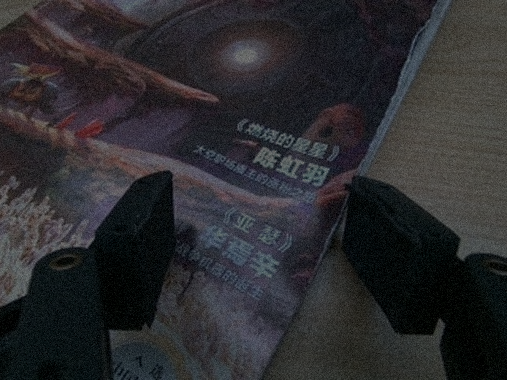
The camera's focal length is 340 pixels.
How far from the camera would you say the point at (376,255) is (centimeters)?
8.5 centimetres

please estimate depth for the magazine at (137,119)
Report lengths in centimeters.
13.3 centimetres

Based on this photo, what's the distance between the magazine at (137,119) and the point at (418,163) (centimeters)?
11.2 centimetres

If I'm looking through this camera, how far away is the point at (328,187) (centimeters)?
10.3 centimetres

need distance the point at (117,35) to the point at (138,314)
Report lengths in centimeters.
15.3 centimetres

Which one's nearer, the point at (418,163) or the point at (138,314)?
the point at (138,314)

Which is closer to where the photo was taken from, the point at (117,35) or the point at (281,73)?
the point at (281,73)

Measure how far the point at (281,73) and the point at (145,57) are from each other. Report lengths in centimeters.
6.8 centimetres

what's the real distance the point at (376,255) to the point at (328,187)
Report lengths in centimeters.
2.6 centimetres

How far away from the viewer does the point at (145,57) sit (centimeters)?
16.1 centimetres

